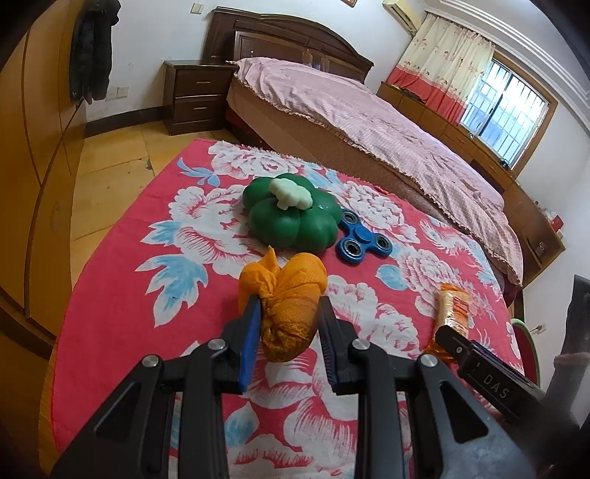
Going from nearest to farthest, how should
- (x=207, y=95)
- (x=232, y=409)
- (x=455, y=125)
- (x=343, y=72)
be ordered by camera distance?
(x=232, y=409), (x=207, y=95), (x=343, y=72), (x=455, y=125)

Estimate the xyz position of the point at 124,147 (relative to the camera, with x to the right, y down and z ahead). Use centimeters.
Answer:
(-106.3, -60.8, 104.7)

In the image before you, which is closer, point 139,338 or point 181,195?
point 139,338

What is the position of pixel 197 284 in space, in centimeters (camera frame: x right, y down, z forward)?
(-6.6, 2.8, 14.7)

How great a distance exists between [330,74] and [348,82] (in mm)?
239

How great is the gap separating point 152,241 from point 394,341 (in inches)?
8.39

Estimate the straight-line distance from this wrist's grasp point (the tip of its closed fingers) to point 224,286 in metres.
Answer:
0.053

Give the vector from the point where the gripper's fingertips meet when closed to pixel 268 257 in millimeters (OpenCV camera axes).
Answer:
(-14, -27, 1)

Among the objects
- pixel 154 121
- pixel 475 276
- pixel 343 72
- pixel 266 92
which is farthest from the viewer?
pixel 343 72

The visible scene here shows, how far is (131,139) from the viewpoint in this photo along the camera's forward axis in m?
1.121

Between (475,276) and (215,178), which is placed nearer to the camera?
(215,178)

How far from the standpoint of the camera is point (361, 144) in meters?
0.794

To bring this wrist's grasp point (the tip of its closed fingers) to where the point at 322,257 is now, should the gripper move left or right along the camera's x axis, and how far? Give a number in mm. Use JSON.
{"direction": "right", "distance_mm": 27}

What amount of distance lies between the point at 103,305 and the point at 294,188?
0.173m

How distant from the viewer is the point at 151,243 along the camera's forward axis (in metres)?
0.154

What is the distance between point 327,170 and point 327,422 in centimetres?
30.2

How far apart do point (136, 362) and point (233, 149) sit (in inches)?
10.63

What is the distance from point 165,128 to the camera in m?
1.298

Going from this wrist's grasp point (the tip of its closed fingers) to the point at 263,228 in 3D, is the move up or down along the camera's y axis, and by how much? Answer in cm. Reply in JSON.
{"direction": "up", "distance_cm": 4.7}

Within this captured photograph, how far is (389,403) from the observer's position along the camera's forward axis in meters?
0.048

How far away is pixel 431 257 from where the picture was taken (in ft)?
0.859

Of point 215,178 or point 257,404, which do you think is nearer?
point 257,404

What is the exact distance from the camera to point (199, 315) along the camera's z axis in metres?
0.134

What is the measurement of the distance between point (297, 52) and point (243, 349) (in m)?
2.258

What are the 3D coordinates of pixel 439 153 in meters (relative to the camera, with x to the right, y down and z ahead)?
(0.977, -0.603, 1.193)

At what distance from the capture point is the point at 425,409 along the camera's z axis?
0.045 meters

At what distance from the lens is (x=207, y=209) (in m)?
0.195
